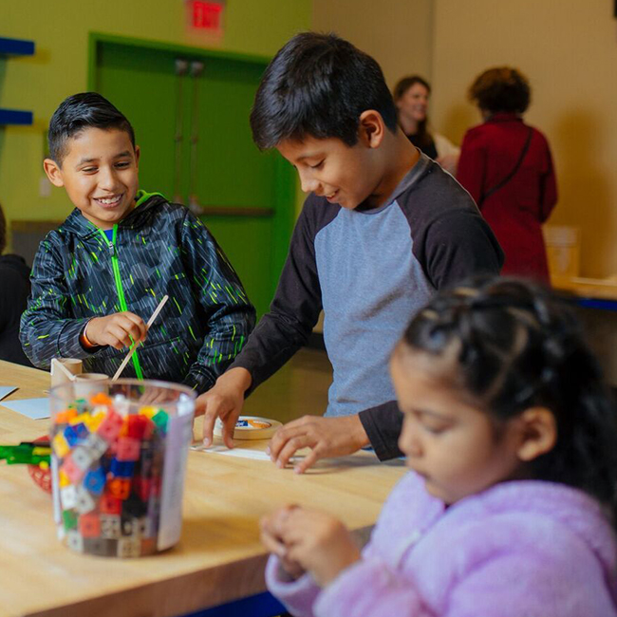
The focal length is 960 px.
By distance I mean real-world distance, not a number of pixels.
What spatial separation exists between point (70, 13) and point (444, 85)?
239 cm

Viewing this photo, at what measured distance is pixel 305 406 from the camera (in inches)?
203

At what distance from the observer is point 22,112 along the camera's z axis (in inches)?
213

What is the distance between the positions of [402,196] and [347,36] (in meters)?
5.70

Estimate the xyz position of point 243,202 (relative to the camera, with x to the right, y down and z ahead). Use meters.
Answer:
(-0.47, -0.77, 7.02)

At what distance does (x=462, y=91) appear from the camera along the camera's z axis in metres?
6.18

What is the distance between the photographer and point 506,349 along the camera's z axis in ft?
2.84

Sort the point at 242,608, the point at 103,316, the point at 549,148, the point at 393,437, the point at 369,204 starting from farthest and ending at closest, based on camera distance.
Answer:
the point at 549,148, the point at 103,316, the point at 369,204, the point at 393,437, the point at 242,608

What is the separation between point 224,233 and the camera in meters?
6.90

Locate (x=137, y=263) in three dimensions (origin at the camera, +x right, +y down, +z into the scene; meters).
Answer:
(-0.37, -0.10, 2.10)

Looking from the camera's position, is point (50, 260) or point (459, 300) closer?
point (459, 300)

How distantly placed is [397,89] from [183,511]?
4.96m

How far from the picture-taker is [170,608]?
1005 millimetres

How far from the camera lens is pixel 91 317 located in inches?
80.3

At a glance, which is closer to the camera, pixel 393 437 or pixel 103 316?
pixel 393 437

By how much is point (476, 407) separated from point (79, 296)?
1.42 metres

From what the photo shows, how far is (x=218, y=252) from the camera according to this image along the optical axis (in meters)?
2.15

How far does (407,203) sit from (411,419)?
2.27 feet

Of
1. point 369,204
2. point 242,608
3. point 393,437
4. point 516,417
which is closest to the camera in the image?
point 516,417

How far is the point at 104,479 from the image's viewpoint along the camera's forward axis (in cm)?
100

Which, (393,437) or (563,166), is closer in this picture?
(393,437)

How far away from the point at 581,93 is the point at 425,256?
438 cm

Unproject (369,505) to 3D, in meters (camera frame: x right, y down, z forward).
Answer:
(0.08, 0.26, 1.26)
